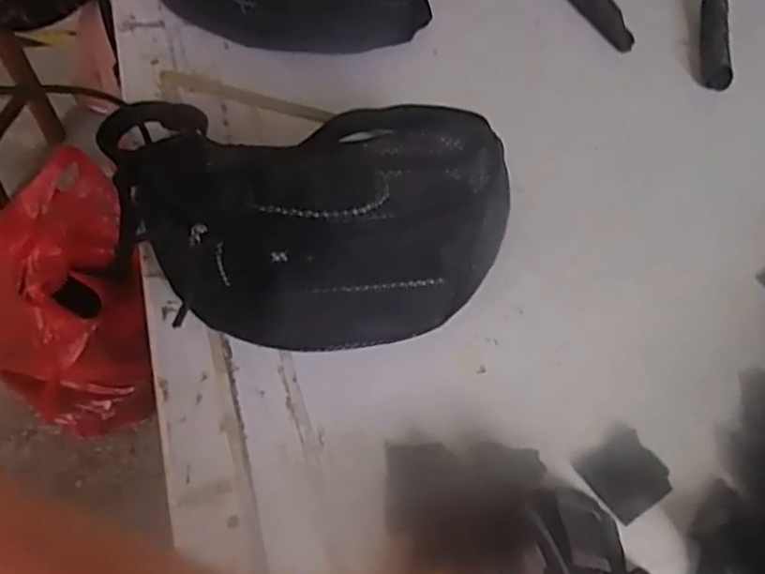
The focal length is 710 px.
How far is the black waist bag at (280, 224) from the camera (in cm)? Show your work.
Opposite edges: (120, 224), (505, 232)
True span ≈ 28.1 cm
Span in the image = √((505 - 120)² + (232 - 224)²) = 385 px
Distance = focal length × true span / span in the image = 710 × 28.1 / 385 = 51.8 cm
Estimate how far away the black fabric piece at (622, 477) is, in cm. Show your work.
Opposite edges: (601, 445), (652, 505)
True span ≈ 5.3 cm
Span in the image = √((652 - 601)² + (505 - 445)²) = 79 px
Distance = focal length × true span / span in the image = 710 × 5.3 / 79 = 47.6 cm
